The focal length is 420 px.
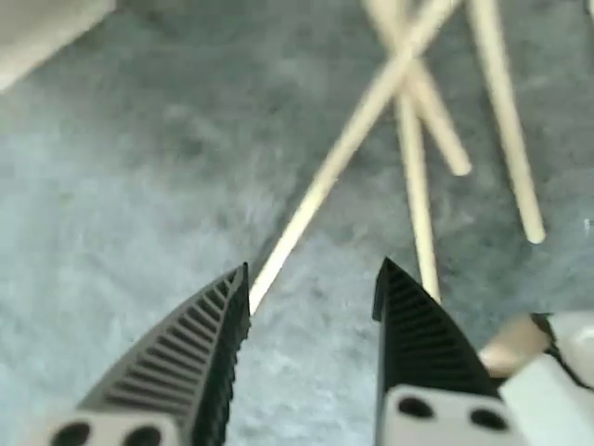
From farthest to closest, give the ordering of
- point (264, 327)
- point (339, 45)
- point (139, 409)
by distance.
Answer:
point (264, 327)
point (339, 45)
point (139, 409)

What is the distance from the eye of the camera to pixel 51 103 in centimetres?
12.4

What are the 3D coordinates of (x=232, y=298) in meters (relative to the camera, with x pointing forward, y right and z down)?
(0.110, -0.015, 0.020)

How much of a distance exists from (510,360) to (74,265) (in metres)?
0.17

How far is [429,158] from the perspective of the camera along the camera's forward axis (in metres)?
0.14

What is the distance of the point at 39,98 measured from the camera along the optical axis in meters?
0.12

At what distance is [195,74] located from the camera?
12.6 centimetres

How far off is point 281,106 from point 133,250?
74 millimetres

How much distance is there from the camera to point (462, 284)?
0.17 metres

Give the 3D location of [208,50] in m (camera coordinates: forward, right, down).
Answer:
(0.123, -0.024, -0.050)

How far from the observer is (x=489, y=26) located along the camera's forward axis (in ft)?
0.41

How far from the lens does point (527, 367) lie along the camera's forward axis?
0.550 feet

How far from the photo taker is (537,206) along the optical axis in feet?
0.51

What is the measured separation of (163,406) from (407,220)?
10.6cm

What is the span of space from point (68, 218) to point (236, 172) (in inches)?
2.35

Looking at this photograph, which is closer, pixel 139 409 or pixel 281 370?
pixel 139 409

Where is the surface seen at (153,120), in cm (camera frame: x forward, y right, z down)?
(13.1, -4.2, -3.2)

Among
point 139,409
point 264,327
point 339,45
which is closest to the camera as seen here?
point 139,409

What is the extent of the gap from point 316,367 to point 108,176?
4.62 inches

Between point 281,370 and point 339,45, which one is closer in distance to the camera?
point 339,45

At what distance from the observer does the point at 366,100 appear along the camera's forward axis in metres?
0.13

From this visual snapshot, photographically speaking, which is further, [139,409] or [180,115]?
[180,115]

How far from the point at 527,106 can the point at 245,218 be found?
0.10m
